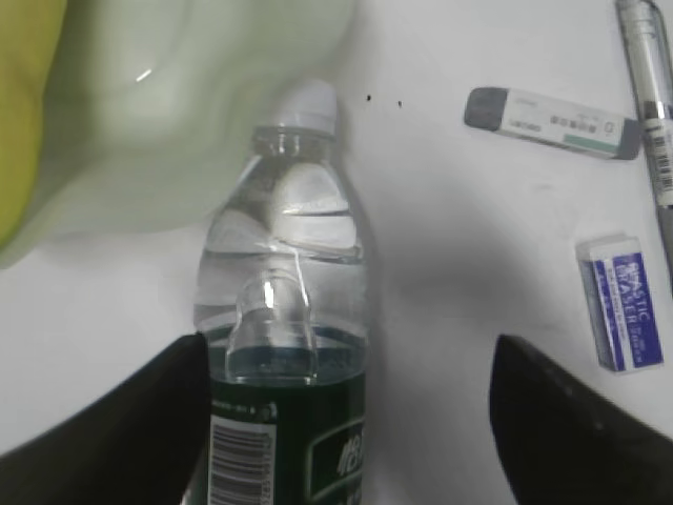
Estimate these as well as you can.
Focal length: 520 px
Tell me how far into the scene point 143,253 sits, measured from the camera. No need to be exact. Answer in a sentence.
The estimated depth of point 143,253 from the camera is 21 cm.
Tell me how far into the scene point 40,359 sits, measured from the camera. No need to be exact. Answer in a sentence.
The estimated depth of point 40,359 from the camera is 21 cm.
Tell me how far into the scene point 111,298 sits, measured from the camera. No need to be exact. Answer in a sentence.
The estimated depth of point 111,298 from the camera is 21 cm.
Tell me how far into the scene point 190,43 sits, measured from the camera. No need to be exact. Answer in a sentence.
The estimated depth of point 190,43 from the camera is 20 cm.
Tell me how far into the scene point 289,355 sits, measured from the camera. No need to be exact. Answer in a sentence.
The estimated depth of point 289,355 from the camera is 15 cm.
